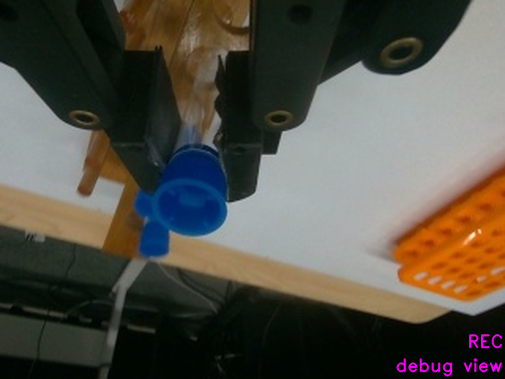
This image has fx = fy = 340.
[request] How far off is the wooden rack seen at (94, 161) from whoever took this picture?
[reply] 20.4 centimetres
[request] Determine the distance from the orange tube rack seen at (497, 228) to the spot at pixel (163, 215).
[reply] 34.1 centimetres
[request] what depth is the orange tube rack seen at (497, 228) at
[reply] 31.7 centimetres
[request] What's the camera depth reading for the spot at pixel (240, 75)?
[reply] 8.0 centimetres
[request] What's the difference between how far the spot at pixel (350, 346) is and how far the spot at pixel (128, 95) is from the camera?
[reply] 142.1 centimetres
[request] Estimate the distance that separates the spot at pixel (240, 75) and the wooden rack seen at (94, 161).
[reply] 15.6 centimetres
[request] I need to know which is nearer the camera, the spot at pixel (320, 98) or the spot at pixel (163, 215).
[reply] the spot at pixel (163, 215)
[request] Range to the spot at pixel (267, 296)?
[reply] 166.9 centimetres
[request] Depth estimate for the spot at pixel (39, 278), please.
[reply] 159.7 centimetres
